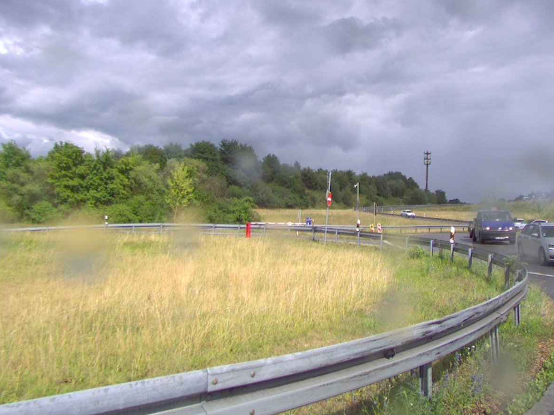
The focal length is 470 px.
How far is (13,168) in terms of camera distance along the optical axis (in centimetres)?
5141

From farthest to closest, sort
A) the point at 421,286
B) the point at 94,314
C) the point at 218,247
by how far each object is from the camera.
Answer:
the point at 218,247 > the point at 421,286 > the point at 94,314

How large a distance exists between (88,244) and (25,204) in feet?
98.2

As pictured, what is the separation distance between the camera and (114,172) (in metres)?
52.5

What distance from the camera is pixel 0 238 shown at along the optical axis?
91.1 feet

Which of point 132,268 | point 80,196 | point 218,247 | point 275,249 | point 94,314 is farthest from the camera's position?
point 80,196

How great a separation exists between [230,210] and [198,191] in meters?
4.26

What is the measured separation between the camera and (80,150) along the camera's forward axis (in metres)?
52.2

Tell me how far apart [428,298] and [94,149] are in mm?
49515

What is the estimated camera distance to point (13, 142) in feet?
178

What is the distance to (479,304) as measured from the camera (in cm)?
843

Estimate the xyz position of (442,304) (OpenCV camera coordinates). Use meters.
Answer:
(3.29, 1.86, 9.01)

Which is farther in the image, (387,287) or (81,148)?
(81,148)

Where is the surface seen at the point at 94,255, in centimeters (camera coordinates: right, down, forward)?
(-886, 226, 2305)

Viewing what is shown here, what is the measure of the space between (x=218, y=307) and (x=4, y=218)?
160 ft

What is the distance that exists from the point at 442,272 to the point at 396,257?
4.77 m

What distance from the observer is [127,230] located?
123ft

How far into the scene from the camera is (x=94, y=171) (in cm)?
5160

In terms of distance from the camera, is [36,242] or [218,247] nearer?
[218,247]

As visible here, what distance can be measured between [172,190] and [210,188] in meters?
8.57

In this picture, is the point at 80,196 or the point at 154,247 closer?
the point at 154,247

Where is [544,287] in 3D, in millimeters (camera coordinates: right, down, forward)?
(5898, 1685, 9940)

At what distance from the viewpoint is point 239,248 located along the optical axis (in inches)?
923
